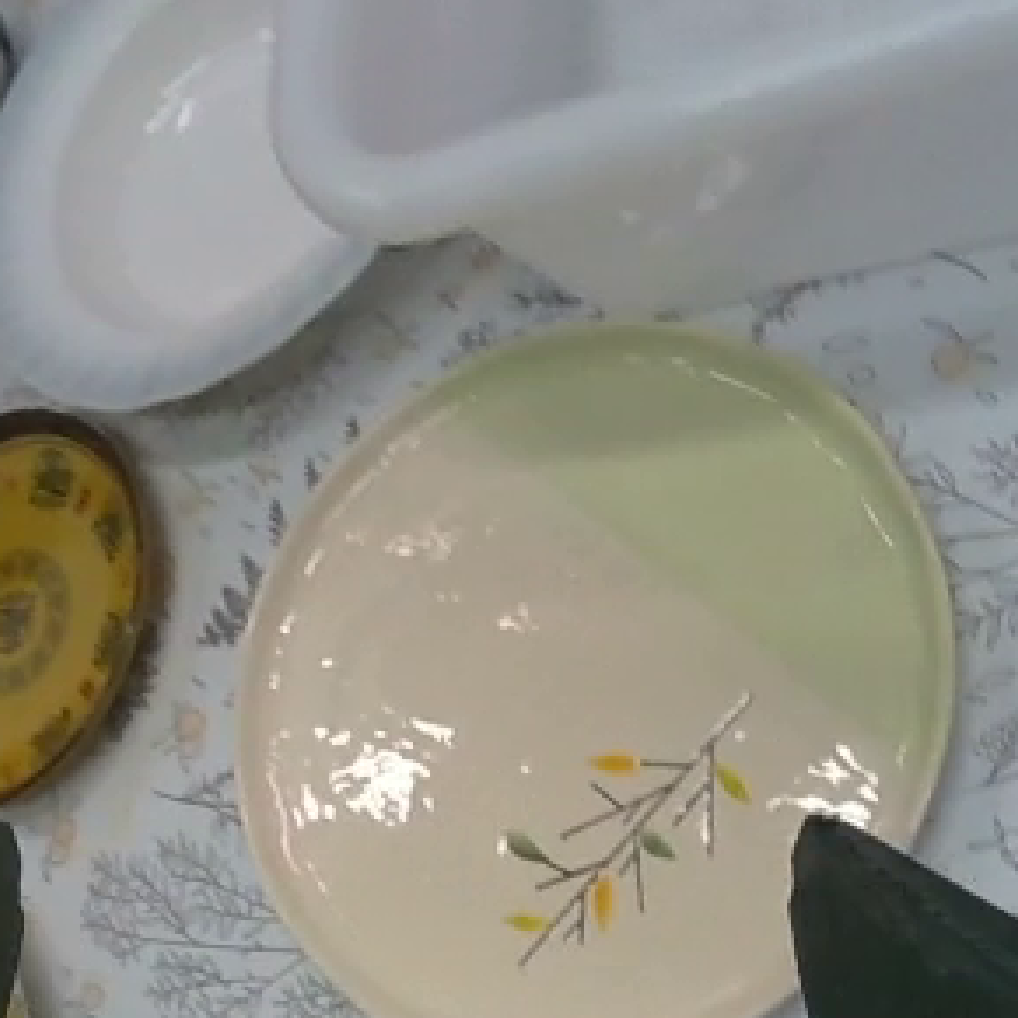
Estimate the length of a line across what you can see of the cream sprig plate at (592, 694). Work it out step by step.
Real size ≈ 20.7 cm
Edge pixels: (352, 998), (828, 393)
Size in the image = √((828 - 352)² + (998 - 393)²) = 770 px
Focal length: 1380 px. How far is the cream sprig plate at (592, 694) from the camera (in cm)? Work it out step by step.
Depth = focal length · real size / size in the image = 1380 · 20.7 / 770 = 37.1 cm
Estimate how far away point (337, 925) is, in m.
0.394
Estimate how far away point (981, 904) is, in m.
0.115
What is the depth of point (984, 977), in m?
0.099
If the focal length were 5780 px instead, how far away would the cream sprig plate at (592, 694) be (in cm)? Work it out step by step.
Depth = focal length · real size / size in the image = 5780 · 20.7 / 770 = 155.4 cm
